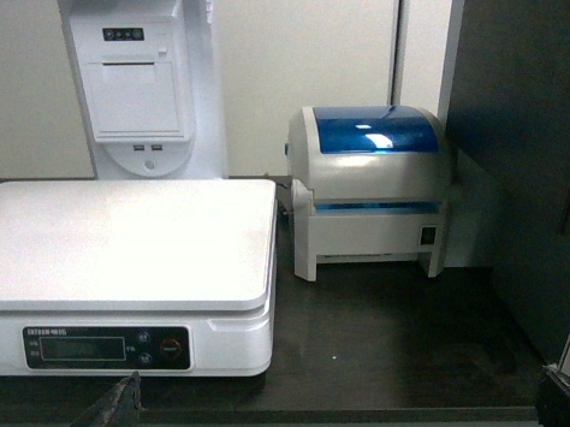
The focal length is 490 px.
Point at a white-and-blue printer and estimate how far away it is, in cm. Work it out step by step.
Location: (369, 187)
Edges: (290, 194), (462, 191)
Apparent size = sqrt((462 - 290)^2 + (194 - 191)^2) = 172 px
True size: about 18.0 cm
Depth = focal length * true size / apparent size = 490 * 18.0 / 172 = 51.3 cm
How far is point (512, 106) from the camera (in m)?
0.35
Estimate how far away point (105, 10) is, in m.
0.56
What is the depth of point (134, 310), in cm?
37.2
